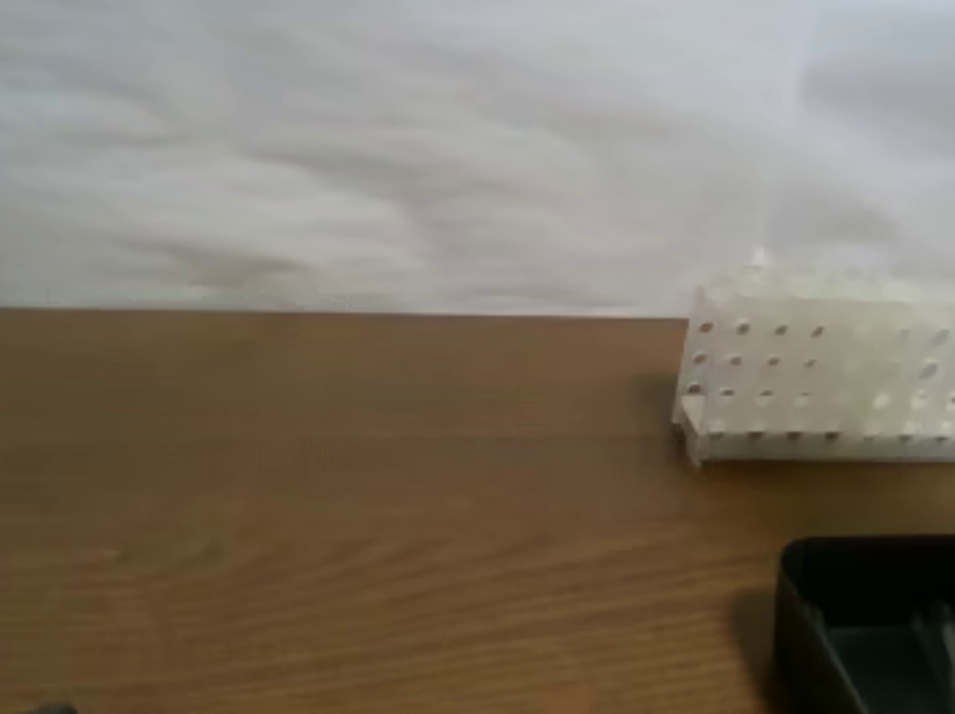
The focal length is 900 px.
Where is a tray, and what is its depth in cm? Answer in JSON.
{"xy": [848, 707], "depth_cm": 29.7}
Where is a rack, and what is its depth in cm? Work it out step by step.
Location: (848, 374)
Edge pixels: (842, 459), (867, 284)
Size in pixels = √((867 - 842)² + (459 - 284)²) = 177 px
Physical size ≈ 10.0 cm
Distance from the camera = focal length · physical size / size in pixels = 900 · 10.0 / 177 = 50.8 cm
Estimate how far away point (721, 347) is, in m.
0.467
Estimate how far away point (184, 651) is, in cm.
34.0
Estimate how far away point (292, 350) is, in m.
0.570
